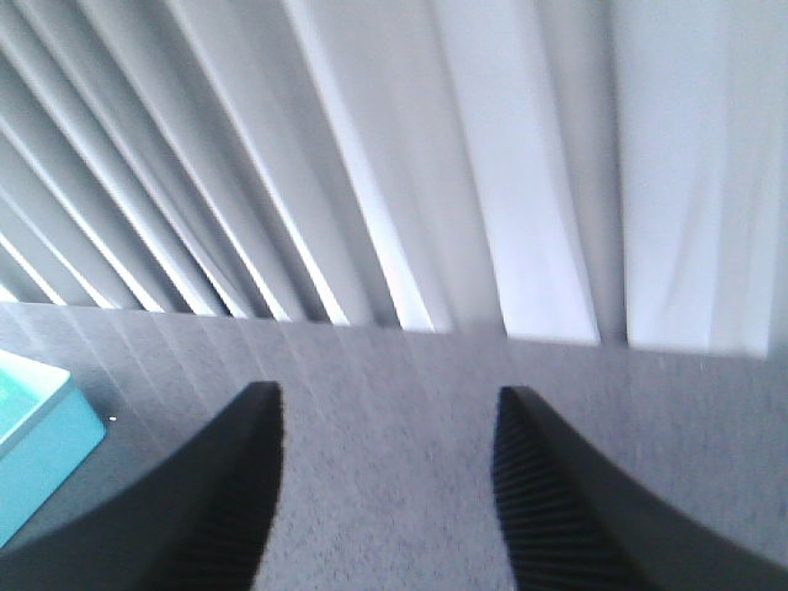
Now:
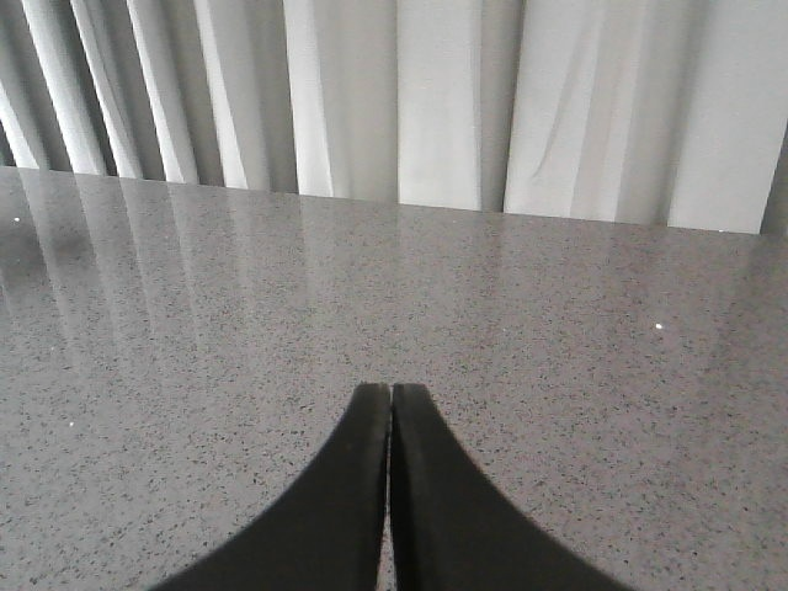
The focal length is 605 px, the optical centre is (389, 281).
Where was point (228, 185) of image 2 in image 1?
[332, 320]
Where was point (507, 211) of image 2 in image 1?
[632, 344]
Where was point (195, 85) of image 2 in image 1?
[282, 243]
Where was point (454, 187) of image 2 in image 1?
[567, 324]
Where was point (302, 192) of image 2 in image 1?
[405, 328]
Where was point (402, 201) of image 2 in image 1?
[511, 335]
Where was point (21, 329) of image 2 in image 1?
hidden
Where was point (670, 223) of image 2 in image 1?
out of view
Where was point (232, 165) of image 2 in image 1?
[331, 306]
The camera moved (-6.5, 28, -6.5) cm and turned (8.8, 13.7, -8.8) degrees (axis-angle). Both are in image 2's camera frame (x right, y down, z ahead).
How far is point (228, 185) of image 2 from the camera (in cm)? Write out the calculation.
Same point in image 1: (332, 320)
Lens distortion: small
Without the rotation = (332, 320) rotated by (-8.8, -13.7, 8.8) degrees = (164, 398)
Disparity in y = 398 - 185 = 213 px
Pixels from centre = 398 - 281 = 117 px
Depth = (focal length · move down - pixels from centre · move ahead) / disparity = (605 · 28 - 117 · (-6.5)) / 213 = (16940 - (-760.5)) / 213 = 17700.5 / 213 = 83.1 cm
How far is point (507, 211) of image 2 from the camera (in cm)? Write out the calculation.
Same point in image 1: (632, 344)
Lens distortion: small
Without the rotation = (632, 344) rotated by (-8.8, -13.7, 8.8) degrees = (462, 458)
Disparity in y = 458 - 211 = 247 px
Pixels from centre = 458 - 281 = 177 px
Depth = (focal length · move down - pixels from centre · move ahead) / disparity = (605 · 28 - 177 · (-6.5)) / 247 = (16940 - (-1150.5)) / 247 = 18090.5 / 247 = 73.2 cm
